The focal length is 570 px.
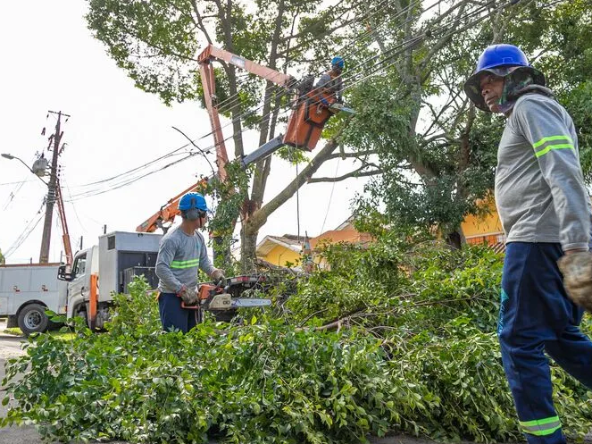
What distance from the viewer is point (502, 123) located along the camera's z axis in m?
11.0

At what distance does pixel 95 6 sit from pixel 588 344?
18042 mm

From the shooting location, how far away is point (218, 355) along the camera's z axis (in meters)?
3.55

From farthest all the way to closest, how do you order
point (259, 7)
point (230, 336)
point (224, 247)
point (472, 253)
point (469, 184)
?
1. point (259, 7)
2. point (224, 247)
3. point (469, 184)
4. point (472, 253)
5. point (230, 336)

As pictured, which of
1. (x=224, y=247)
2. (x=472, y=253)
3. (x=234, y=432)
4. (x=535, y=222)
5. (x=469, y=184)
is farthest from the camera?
(x=224, y=247)

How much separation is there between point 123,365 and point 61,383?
381 millimetres

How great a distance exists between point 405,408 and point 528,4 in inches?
406

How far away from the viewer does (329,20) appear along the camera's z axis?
1773cm

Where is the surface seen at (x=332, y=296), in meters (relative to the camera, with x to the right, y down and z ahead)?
(0.37, 0.75, 5.72)

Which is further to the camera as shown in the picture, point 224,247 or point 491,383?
point 224,247

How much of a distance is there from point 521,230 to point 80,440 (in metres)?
2.59

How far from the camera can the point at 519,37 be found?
1195cm

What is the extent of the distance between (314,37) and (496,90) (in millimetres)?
16104

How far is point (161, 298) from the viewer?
5.14m

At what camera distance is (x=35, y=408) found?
3.25 metres

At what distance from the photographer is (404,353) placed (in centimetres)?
379

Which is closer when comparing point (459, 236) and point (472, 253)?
point (472, 253)

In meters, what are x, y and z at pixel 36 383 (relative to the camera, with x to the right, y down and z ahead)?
(-1.58, 0.99, 3.53)

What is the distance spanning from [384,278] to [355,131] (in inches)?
219

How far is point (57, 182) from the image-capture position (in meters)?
30.0

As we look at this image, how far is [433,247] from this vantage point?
24.8ft

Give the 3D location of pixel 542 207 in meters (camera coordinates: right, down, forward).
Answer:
(1.07, -0.06, 2.42)
